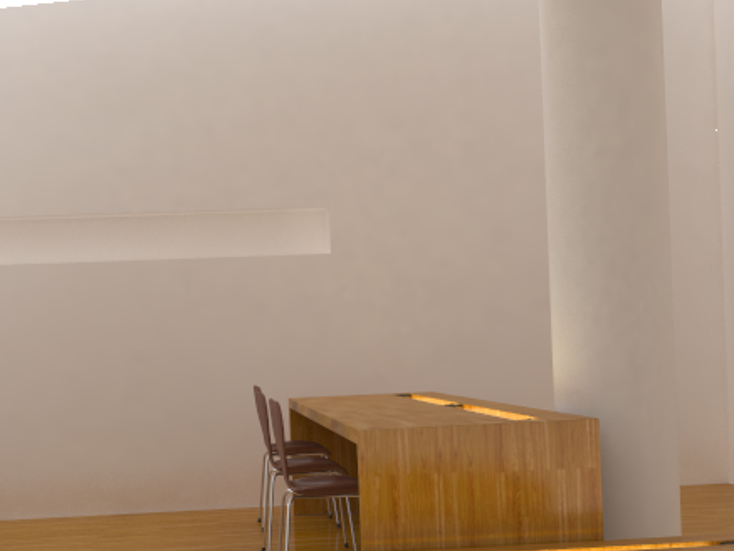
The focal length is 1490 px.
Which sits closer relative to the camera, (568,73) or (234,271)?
(568,73)

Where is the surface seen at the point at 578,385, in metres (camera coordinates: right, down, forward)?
(0.73, 0.38, 5.16)

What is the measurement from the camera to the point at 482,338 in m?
8.33

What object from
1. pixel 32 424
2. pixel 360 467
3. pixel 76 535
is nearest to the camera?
pixel 360 467

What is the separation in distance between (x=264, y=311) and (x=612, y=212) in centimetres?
339

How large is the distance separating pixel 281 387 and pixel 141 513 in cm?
103

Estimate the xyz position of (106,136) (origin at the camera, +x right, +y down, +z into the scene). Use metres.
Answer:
(-1.42, -0.75, 8.14)

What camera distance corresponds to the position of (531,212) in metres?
8.40

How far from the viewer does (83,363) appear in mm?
8066

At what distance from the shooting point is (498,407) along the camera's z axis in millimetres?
5702

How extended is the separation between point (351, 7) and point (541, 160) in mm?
1354

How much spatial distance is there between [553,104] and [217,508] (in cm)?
370

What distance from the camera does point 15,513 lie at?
7980 mm

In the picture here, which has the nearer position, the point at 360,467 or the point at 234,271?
the point at 360,467

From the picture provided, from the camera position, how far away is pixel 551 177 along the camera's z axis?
5.29 m

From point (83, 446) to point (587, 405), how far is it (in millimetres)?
3735

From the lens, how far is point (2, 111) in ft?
26.5

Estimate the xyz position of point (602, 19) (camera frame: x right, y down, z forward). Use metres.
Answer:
(0.80, -0.87, 5.17)

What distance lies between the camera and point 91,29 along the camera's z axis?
8163 millimetres

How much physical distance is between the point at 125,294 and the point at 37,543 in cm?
168

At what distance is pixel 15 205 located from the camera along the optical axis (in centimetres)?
807

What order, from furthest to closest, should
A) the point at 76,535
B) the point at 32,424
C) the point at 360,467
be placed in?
the point at 32,424, the point at 76,535, the point at 360,467

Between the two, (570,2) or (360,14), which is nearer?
(570,2)
